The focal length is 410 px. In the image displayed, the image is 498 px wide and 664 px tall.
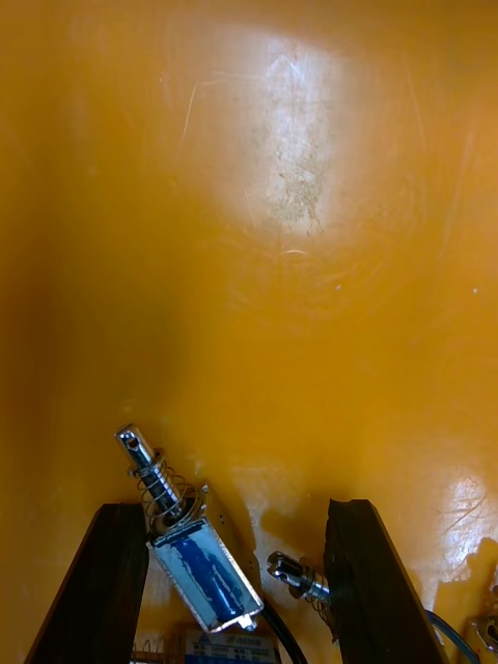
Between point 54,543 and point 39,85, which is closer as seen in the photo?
point 39,85

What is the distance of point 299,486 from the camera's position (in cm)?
10.4

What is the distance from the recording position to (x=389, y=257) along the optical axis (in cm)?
9.2

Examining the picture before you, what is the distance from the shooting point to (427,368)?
100mm

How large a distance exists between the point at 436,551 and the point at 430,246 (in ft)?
0.289

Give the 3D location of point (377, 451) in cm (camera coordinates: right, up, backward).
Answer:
(3.5, -3.3, -10.4)

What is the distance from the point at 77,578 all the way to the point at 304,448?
2.19 inches

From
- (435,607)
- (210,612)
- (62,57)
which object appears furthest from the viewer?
(435,607)

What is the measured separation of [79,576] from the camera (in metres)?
0.077

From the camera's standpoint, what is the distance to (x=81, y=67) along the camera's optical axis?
74 mm

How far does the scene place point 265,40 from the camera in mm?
78

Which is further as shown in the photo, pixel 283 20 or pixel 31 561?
pixel 31 561

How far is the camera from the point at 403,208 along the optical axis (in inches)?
3.51

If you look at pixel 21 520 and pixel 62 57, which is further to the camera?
pixel 21 520

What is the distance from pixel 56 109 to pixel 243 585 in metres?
0.108

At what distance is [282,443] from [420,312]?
1.79 inches

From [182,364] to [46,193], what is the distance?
0.146 ft

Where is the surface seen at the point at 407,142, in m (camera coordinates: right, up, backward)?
(0.036, 0.038, -0.086)

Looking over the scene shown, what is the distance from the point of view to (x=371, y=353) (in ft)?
0.319

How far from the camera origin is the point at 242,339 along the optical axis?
0.301 feet

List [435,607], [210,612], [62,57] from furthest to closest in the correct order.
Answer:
1. [435,607]
2. [210,612]
3. [62,57]

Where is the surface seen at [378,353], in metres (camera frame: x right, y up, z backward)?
(0.033, -0.007, -0.097)

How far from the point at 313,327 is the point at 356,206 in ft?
0.091
